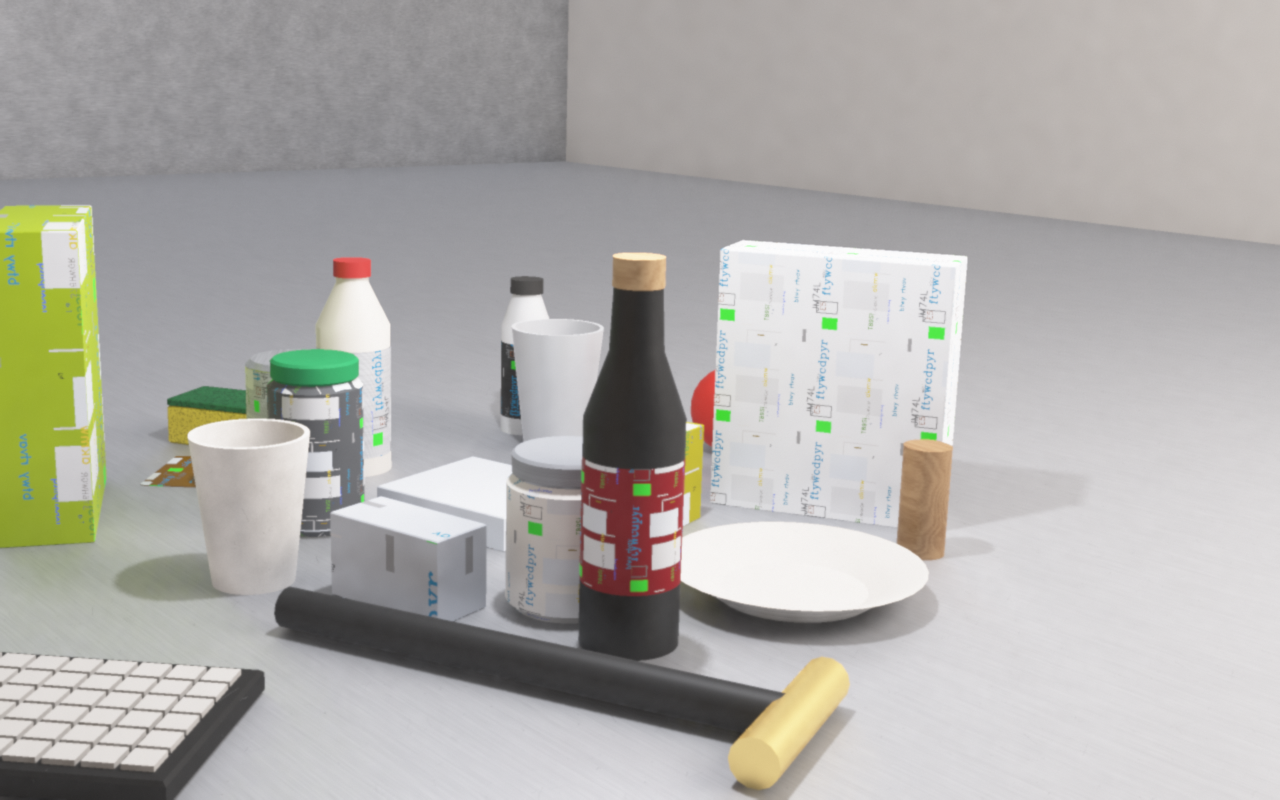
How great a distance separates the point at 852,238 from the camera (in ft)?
9.502

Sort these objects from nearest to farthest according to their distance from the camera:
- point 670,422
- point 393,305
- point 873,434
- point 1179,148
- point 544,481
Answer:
point 670,422 → point 544,481 → point 873,434 → point 393,305 → point 1179,148

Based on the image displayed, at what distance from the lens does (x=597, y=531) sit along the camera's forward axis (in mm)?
845

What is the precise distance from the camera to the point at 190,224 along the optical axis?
9.210ft

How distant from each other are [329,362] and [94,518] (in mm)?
197

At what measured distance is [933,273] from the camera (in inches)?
41.91

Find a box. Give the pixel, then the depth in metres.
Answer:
(49, 378), 0.995 metres

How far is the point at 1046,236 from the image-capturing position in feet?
9.931

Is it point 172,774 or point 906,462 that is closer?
point 172,774

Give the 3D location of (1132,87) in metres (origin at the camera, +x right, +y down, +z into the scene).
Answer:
(1.065, -0.676, 3.200)

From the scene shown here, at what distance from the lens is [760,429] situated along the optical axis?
3.718 feet

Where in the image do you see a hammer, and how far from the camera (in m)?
[594,676], 0.789 m

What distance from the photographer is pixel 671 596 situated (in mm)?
860

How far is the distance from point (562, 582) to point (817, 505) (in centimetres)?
29.8

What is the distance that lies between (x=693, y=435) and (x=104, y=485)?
460 mm

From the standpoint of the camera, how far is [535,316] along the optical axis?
1329 millimetres

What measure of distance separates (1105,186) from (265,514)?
272.7cm

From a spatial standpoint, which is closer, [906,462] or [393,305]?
[906,462]

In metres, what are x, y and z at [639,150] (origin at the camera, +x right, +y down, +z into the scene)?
(-0.001, -0.744, 4.414)
